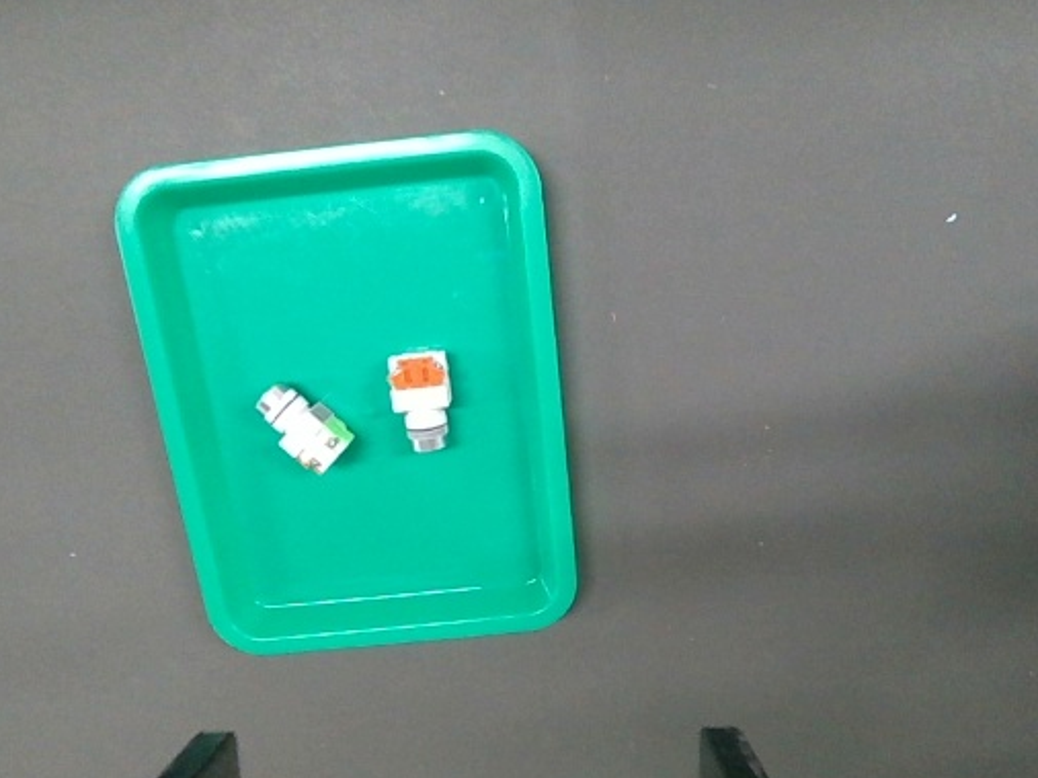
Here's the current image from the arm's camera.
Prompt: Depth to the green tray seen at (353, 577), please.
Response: Around 58.4 cm

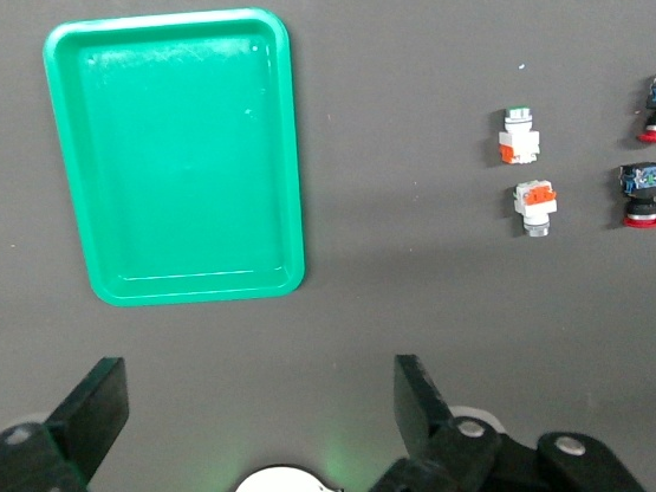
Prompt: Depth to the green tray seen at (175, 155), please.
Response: Around 54.4 cm

